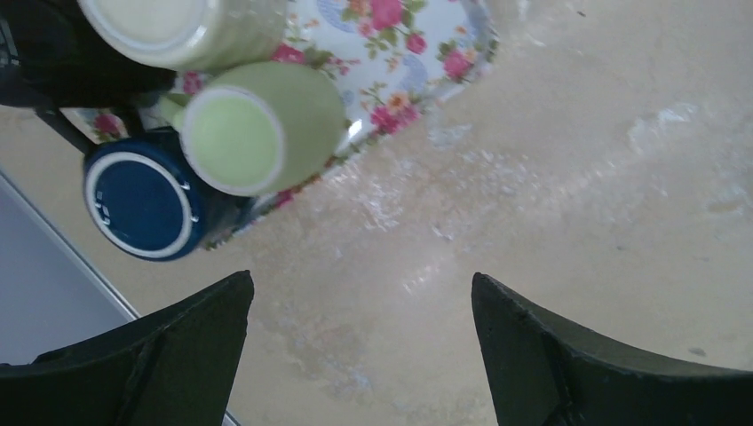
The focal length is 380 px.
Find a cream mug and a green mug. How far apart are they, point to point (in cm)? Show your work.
Cream mug: pixel (210, 35), depth: about 20.0 cm
Green mug: pixel (259, 126), depth: about 19.3 cm
Difference across the image: about 5.7 cm
Depth difference = 20.0 - 19.3 = 0.7 cm
Distance = sqrt(difference across the image^2 + depth difference^2) = sqrt(5.7^2 + 0.7^2) = 5.7 cm
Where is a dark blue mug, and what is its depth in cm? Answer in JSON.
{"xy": [161, 213], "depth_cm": 23.7}
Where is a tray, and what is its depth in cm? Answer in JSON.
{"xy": [400, 51], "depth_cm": 26.8}
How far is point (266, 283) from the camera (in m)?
0.352
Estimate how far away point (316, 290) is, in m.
0.348
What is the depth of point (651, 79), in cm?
25.9
